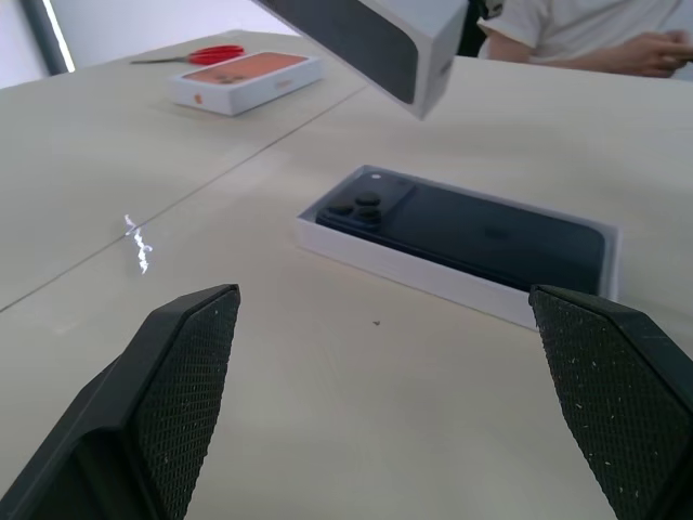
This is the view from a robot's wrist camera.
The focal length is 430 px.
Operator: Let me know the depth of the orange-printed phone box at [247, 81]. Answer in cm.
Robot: 45.1 cm
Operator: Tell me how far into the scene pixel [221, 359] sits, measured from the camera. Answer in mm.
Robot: 90 mm
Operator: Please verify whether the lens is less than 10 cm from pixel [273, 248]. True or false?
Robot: false
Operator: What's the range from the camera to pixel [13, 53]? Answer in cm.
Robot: 83.0 cm
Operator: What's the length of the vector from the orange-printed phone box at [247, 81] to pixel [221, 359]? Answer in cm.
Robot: 42.7 cm
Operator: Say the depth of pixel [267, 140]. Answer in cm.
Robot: 39.3 cm
